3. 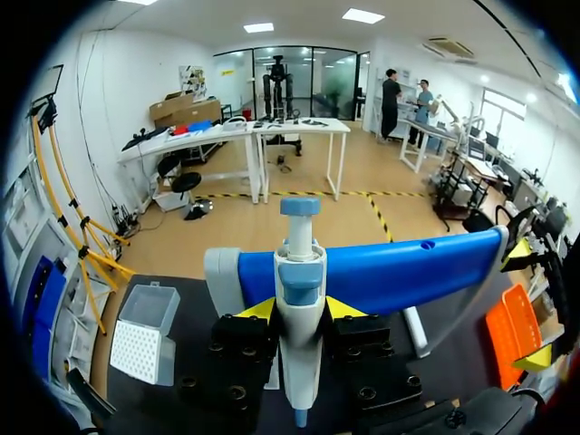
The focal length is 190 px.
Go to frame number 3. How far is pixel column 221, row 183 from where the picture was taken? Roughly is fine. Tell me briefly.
2.2 metres.
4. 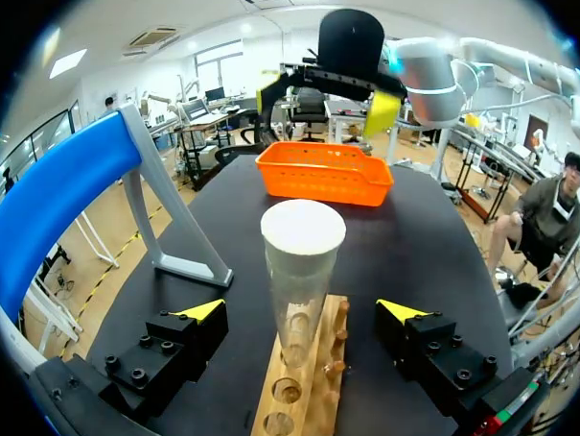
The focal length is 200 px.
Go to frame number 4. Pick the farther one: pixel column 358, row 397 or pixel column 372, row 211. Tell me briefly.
Pixel column 372, row 211 is the farther one.
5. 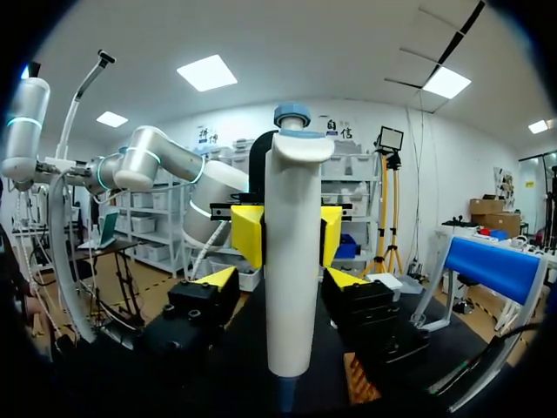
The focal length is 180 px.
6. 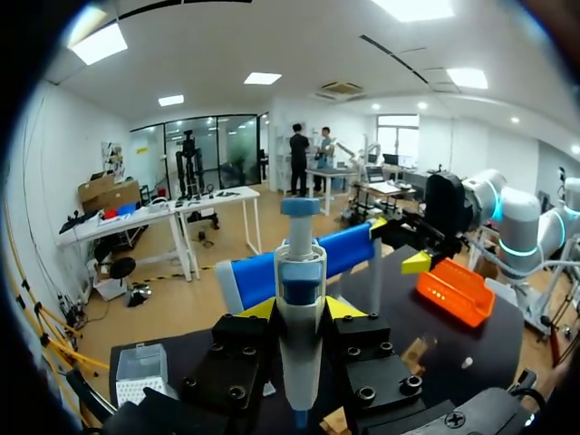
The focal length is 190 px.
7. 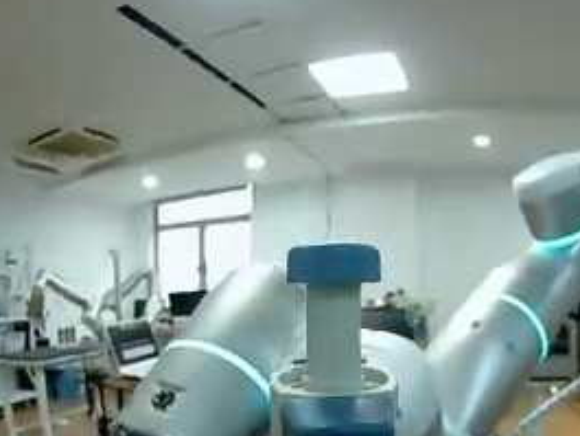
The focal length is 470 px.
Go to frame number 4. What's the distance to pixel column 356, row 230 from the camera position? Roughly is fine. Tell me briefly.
Roughly 0.4 metres from the viewpoint.
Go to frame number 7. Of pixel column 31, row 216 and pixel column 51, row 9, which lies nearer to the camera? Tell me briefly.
I'd say pixel column 51, row 9.
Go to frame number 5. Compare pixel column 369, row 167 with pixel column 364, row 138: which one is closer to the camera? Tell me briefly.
Pixel column 369, row 167 is closer.
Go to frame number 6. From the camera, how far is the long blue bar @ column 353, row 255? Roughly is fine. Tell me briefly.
Depth: 0.3 metres.
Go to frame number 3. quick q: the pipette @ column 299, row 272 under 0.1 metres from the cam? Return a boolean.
true
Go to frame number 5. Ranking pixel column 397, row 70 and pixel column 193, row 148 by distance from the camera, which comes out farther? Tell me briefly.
Pixel column 193, row 148 is deeper.
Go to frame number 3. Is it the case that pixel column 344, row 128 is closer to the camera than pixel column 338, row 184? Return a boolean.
true
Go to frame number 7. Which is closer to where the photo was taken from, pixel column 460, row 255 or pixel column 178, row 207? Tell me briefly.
Pretty sure it's pixel column 460, row 255.
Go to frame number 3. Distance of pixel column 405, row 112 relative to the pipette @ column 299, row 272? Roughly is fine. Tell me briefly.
Estimated: 4.8 metres.
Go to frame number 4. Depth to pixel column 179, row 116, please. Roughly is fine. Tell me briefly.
About 2.1 metres from the camera.
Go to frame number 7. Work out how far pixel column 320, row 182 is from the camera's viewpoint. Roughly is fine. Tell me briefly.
Depth: 5.7 metres.
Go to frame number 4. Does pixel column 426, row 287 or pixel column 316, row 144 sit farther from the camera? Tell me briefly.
Pixel column 316, row 144, by depth.
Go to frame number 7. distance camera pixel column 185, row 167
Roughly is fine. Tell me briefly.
Around 5.1 metres.
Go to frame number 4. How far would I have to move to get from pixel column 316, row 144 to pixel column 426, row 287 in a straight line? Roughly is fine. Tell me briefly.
Straight line: 0.4 metres.
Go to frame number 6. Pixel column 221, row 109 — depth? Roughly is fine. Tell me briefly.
4.5 metres or so.
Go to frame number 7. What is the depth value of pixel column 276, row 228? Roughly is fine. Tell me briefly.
5.8 metres, roughly.
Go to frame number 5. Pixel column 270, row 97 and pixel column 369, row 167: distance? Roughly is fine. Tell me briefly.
Straight line: 1.7 metres.
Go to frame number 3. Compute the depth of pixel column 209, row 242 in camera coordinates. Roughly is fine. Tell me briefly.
It's 1.5 metres away.
